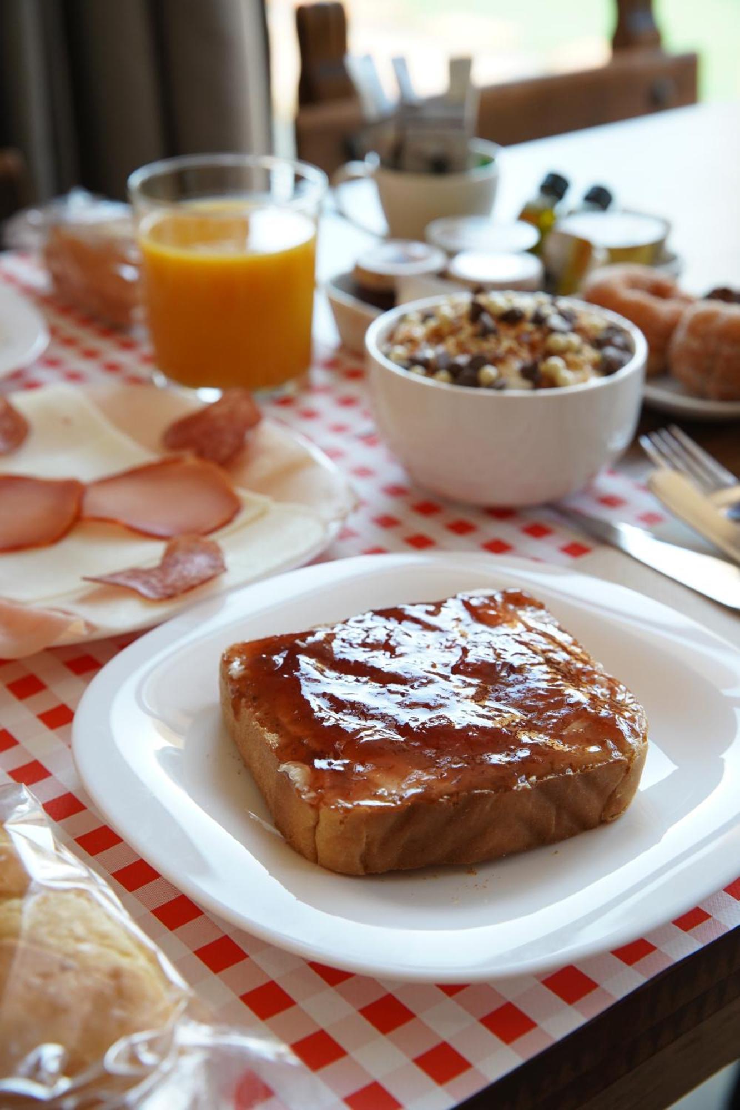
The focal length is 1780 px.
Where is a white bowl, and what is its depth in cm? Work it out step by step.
Position in the image: (502, 424)
Endpoints: (376, 417), (633, 430)
Size in the image = √((633 − 376)² + (430 − 417)²) = 257 px
True size ≈ 10.1 cm
Depth = focal length × true size / size in the image = 1780 × 10.1 / 257 = 70.0 cm
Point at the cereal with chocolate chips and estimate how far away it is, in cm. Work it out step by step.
Position in the image: (508, 342)
Endpoints: (388, 339), (632, 346)
Size in the image = √((632 − 388)² + (346 − 339)²) = 244 px
True size ≈ 9.8 cm
Depth = focal length × true size / size in the image = 1780 × 9.8 / 244 = 71.5 cm
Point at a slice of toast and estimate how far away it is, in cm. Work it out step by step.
Position in the image: (431, 732)
Endpoints: (228, 726), (644, 736)
Size in the image = √((644 − 228)² + (736 − 726)²) = 416 px
True size ≈ 12.5 cm
Depth = focal length × true size / size in the image = 1780 × 12.5 / 416 = 53.5 cm
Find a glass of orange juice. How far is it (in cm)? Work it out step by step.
Position in the image: (229, 265)
Endpoints: (222, 154), (236, 383)
Size in the image = √((236 − 222)² + (383 − 154)²) = 229 px
True size ≈ 10.4 cm
Depth = focal length × true size / size in the image = 1780 × 10.4 / 229 = 80.8 cm
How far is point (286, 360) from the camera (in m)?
0.82
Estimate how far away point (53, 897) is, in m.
0.49
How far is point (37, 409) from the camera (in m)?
0.77
